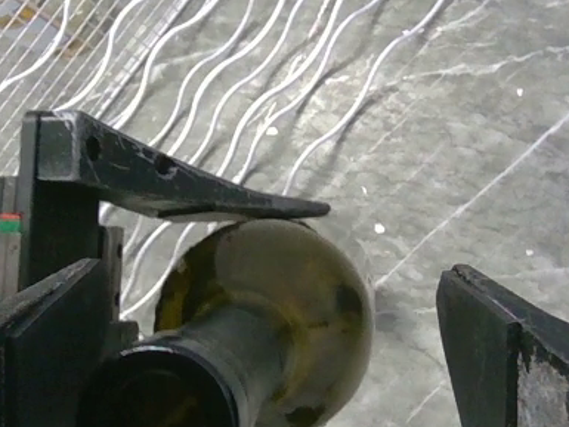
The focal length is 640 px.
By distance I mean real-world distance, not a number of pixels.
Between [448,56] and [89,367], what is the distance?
37.8 centimetres

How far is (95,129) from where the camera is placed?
183 millimetres

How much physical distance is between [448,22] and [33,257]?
363mm

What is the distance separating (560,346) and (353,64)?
401mm

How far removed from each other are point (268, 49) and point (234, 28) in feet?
0.122

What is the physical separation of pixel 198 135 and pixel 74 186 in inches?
12.84

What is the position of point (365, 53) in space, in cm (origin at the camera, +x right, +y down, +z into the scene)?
(6.0, -11.8, 46.9)

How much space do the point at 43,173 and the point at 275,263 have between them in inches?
2.88

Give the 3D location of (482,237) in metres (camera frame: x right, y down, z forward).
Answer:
(0.129, 0.015, 0.414)

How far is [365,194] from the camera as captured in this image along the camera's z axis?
448mm

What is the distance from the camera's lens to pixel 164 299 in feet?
0.708

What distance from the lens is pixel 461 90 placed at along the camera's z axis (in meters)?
0.438

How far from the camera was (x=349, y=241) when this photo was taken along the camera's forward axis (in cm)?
44.4

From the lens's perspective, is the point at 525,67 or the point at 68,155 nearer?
the point at 68,155

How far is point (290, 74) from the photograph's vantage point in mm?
487

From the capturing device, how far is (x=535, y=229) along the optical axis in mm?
404

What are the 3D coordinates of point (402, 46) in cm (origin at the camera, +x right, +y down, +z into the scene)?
(8.6, -12.1, 46.0)

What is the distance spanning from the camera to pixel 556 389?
0.081 meters

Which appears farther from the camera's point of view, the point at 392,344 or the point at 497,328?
the point at 392,344

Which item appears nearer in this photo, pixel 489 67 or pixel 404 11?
pixel 489 67

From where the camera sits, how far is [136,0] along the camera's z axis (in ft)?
1.797

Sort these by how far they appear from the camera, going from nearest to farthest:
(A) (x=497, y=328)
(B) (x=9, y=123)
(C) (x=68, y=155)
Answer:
(A) (x=497, y=328), (C) (x=68, y=155), (B) (x=9, y=123)

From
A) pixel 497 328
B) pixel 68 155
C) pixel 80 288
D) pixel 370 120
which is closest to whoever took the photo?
pixel 497 328
